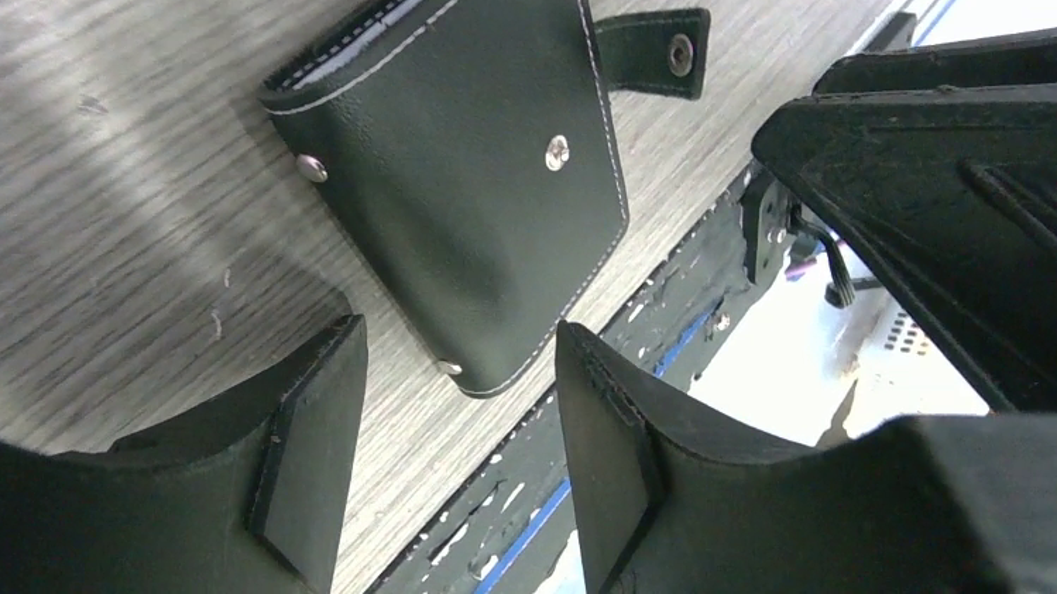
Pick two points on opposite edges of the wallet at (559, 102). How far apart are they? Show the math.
True size: about 9.3 cm
Edge pixels: (361, 251), (683, 10)
Apparent size = sqrt((683 - 361)^2 + (251 - 10)^2) = 402 px
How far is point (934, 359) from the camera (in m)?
0.58
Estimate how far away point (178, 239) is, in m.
0.11
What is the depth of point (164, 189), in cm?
10.8
